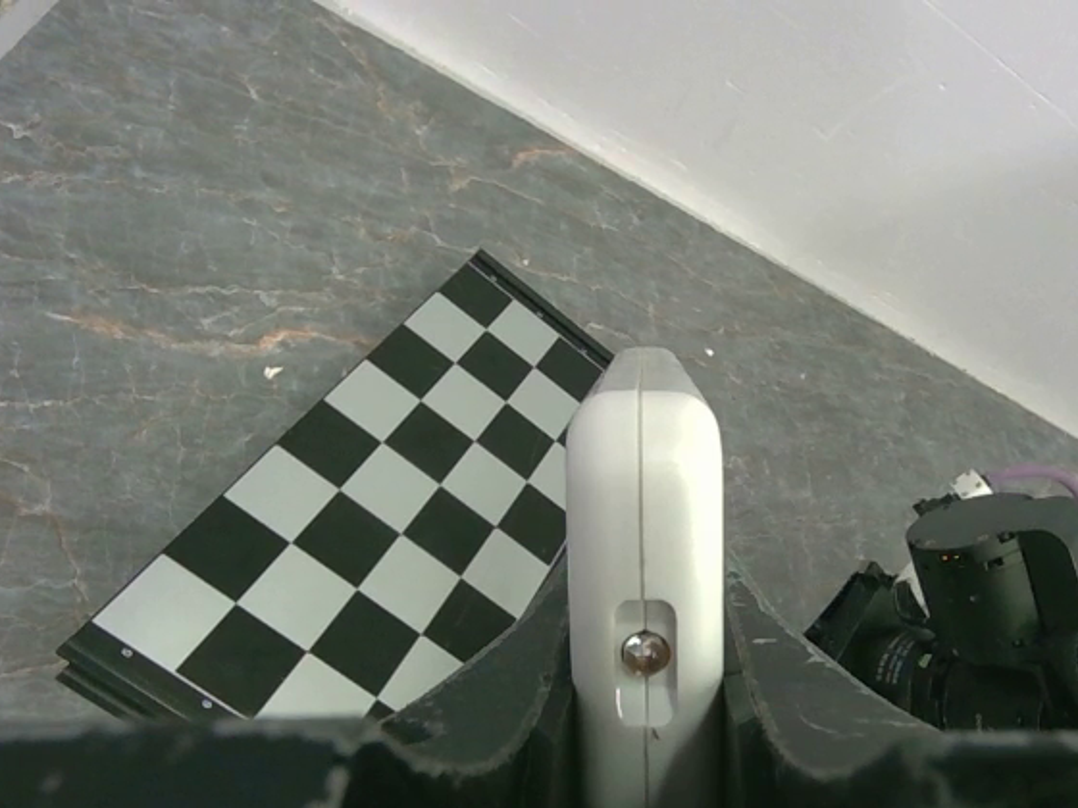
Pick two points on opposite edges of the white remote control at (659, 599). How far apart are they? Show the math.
Actual span ≈ 1.7 cm
Edge pixels: (568, 599), (722, 599)
Apparent span = 722 - 568 = 154 px
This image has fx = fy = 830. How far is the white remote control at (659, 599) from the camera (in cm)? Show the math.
Distance = focal length × actual span / apparent span = 830 × 1.7 / 154 = 9.2 cm
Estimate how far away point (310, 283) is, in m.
0.482
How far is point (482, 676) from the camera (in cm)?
9.0
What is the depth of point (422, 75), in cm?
62.3
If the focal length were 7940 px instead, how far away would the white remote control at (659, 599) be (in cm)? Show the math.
Distance = focal length × actual span / apparent span = 7940 × 1.7 / 154 = 87.6 cm
